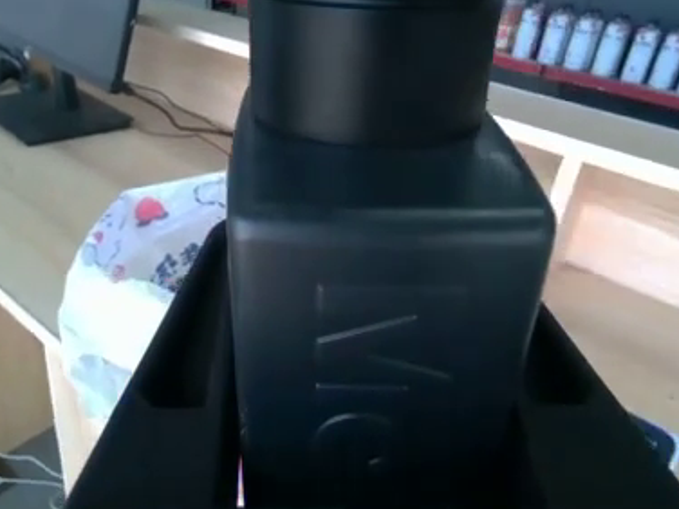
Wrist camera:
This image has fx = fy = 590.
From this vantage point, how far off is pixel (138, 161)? around 80 cm
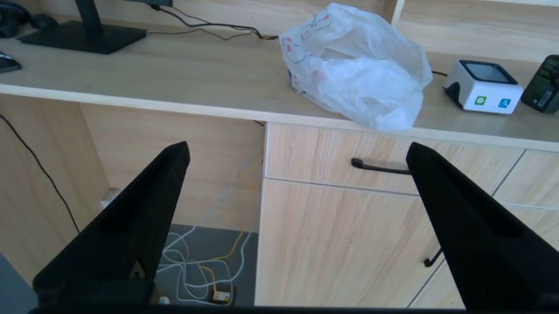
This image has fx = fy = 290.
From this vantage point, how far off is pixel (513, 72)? around 79 cm
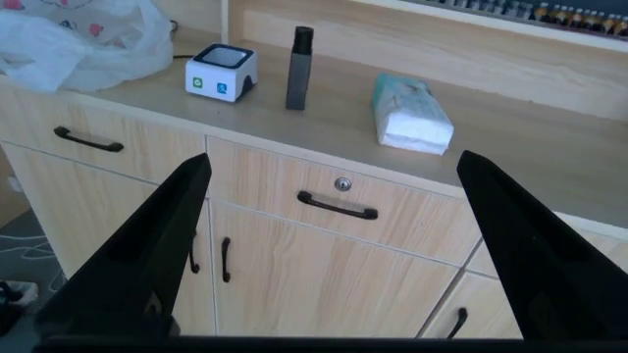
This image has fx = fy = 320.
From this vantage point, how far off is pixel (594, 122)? around 76 cm
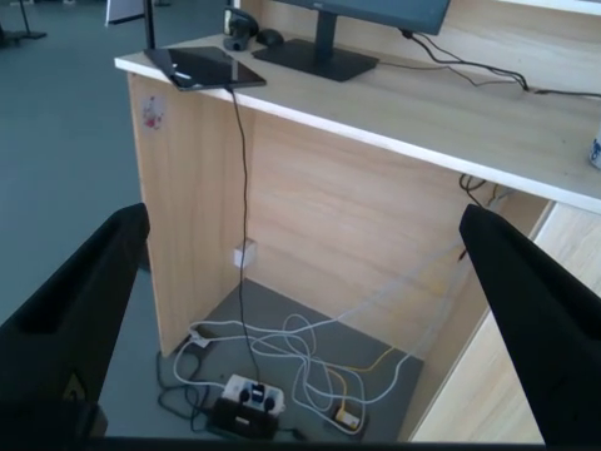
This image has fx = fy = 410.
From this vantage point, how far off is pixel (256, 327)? around 143 cm
